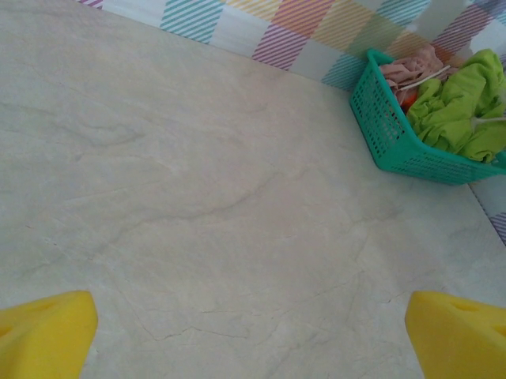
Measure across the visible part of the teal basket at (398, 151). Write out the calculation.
Real size ≈ 31.6 cm
Opposite edges: (355, 87), (468, 182)
Size in the image = √((468 - 355)² + (182 - 87)²) = 148 px
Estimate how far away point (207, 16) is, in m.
0.51
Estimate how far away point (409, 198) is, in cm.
60.2
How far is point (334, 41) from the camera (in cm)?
59.9
